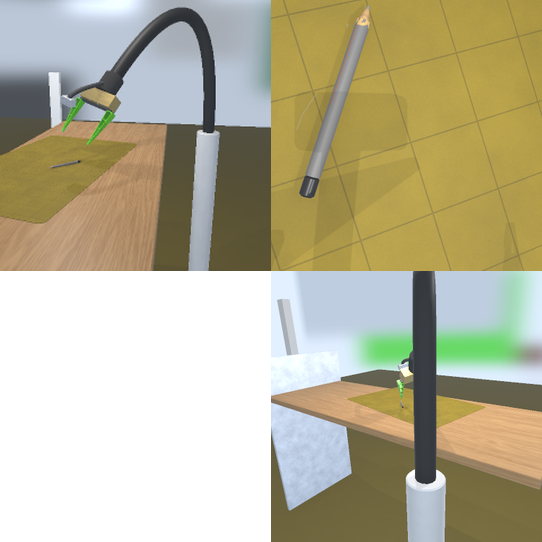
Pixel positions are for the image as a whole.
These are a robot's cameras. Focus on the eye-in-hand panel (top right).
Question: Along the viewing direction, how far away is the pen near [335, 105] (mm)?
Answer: 162

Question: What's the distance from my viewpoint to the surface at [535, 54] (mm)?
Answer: 189

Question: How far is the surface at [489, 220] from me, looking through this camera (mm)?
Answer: 180

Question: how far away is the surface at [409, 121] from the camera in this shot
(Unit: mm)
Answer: 175

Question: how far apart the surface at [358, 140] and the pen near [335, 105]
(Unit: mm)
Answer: 21

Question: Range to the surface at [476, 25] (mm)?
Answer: 183

